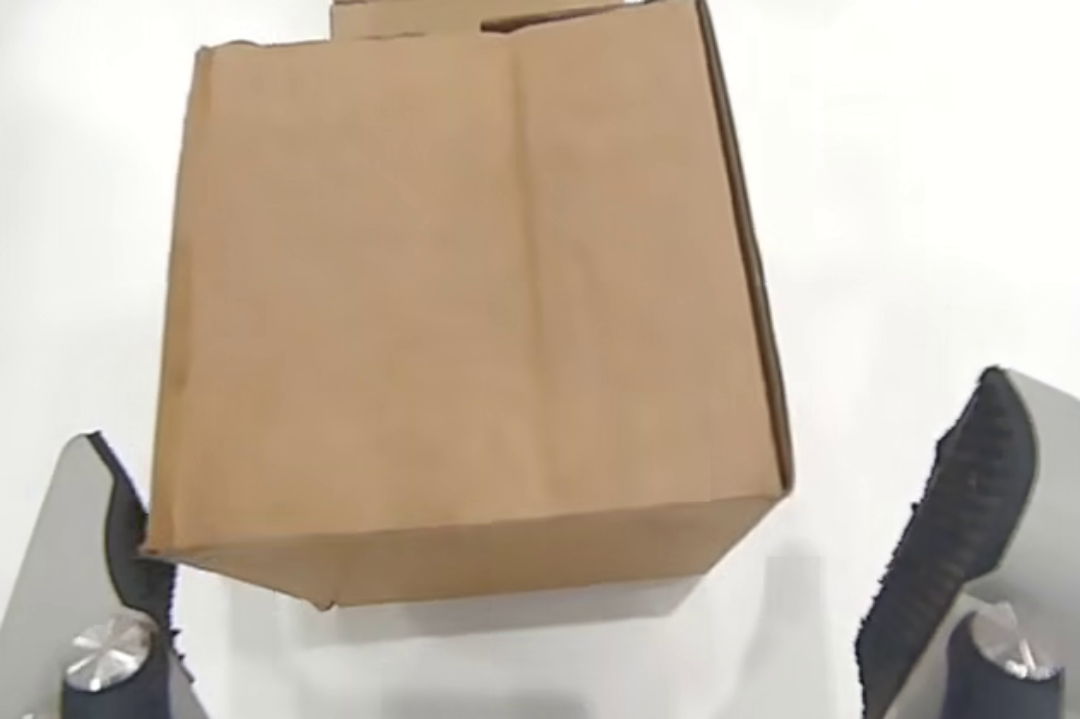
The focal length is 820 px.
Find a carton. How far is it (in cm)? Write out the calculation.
Pixel: (468, 286)
Opposite edges: (168, 278), (753, 233)
Apparent size = √((753 − 168)² + (278 − 233)²) = 587 px
Actual size ≈ 7.8 cm
Distance from the camera = focal length × actual size / apparent size = 820 × 7.8 / 587 = 10.9 cm
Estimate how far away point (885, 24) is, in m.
0.227
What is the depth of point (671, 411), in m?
0.097
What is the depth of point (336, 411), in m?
0.100
